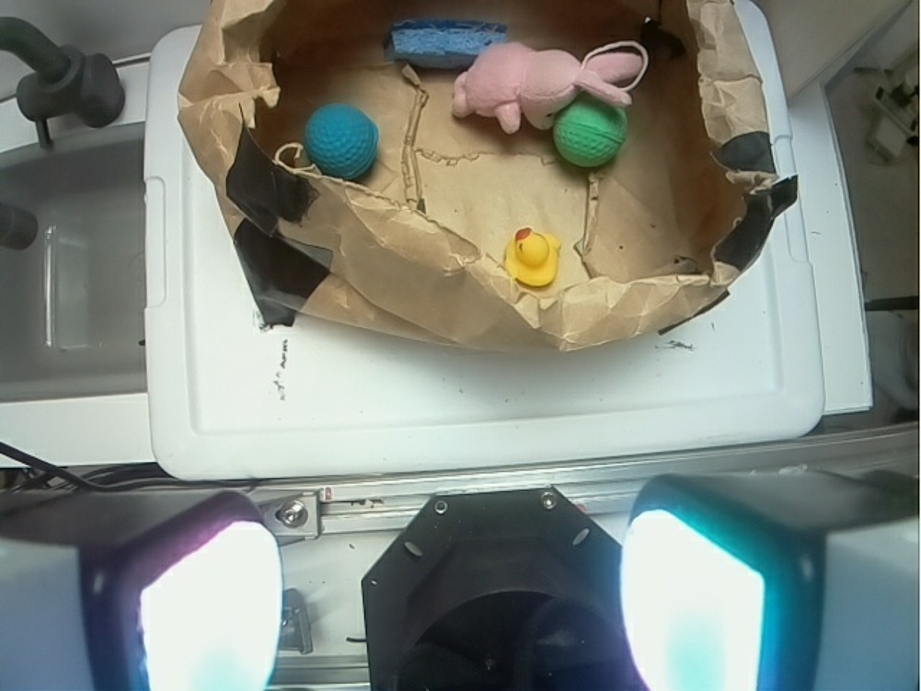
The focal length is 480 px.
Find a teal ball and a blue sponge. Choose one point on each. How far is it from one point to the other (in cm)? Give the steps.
Teal ball: at (341, 141), depth ≈ 25.4 cm
Blue sponge: at (448, 41), depth ≈ 26.9 cm
Gap in the image plane ≈ 8.9 cm
Depth gap = 26.9 − 25.4 = 1.5 cm
Straight-line distance = √(gap in the image plane² + depth gap²) = √(8.9² + 1.5²) = 9.0 cm
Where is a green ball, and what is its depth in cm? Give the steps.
Location: (590, 131)
Edges: (554, 118), (621, 146)
Size in the image = √((621 − 554)² + (146 − 118)²) = 73 px
Actual size ≈ 4.0 cm
Distance from the camera = focal length × actual size ÷ size in the image = 480 × 4.0 ÷ 73 = 26.3 cm
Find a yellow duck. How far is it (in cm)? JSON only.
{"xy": [533, 256], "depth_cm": 26.7}
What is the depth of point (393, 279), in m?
0.201
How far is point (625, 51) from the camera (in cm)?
24.3
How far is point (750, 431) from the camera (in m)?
0.276
